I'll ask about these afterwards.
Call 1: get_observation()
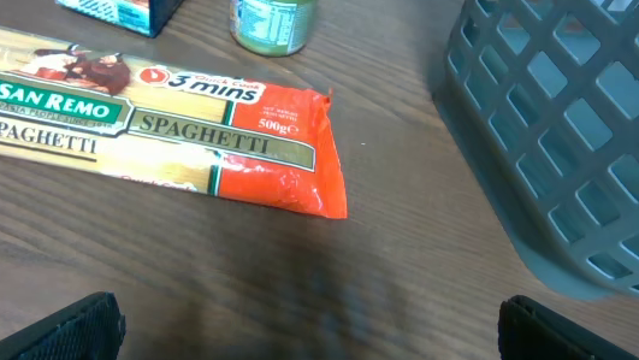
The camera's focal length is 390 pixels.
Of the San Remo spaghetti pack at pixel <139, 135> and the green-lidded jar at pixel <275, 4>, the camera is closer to the San Remo spaghetti pack.
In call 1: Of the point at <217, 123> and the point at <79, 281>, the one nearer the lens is the point at <79, 281>.
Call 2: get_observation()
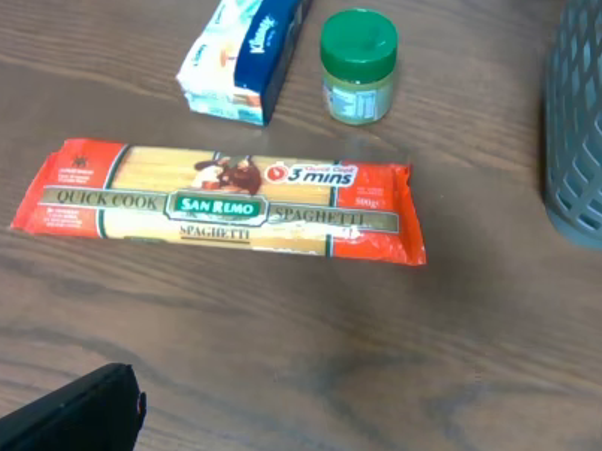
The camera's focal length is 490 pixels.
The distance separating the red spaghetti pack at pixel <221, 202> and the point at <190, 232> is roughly 34 mm.
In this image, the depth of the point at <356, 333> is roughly 369 mm.
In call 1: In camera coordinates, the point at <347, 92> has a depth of 311 mm.
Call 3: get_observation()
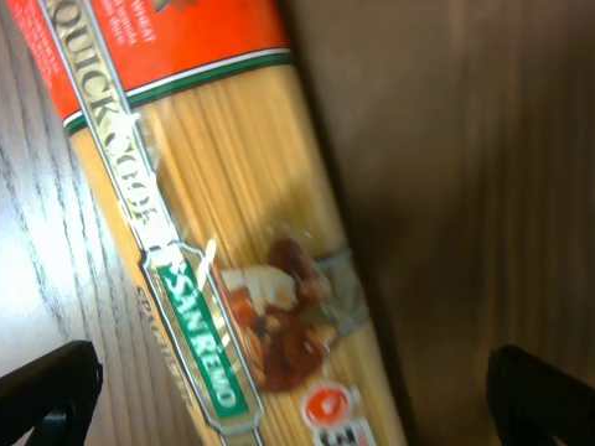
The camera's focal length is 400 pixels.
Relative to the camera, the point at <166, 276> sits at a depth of 147 mm.
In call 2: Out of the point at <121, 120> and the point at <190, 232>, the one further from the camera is the point at <121, 120>.
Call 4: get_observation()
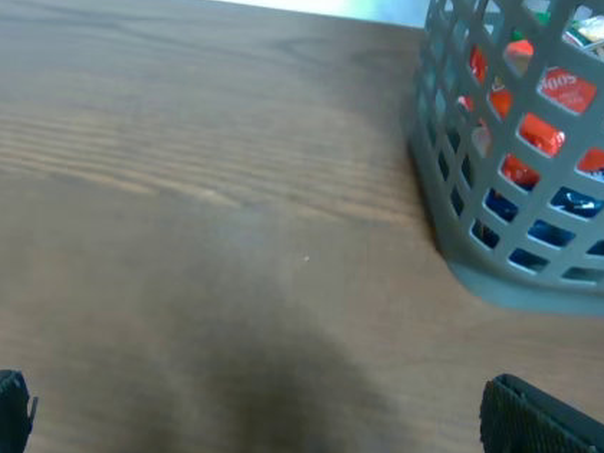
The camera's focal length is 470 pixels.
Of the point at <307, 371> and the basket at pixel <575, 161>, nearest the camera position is the basket at pixel <575, 161>.
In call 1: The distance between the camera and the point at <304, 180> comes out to 221 mm.
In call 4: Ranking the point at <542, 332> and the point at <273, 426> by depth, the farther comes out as the point at <542, 332>.
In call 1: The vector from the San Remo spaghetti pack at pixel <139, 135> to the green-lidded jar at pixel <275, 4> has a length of 136 mm.
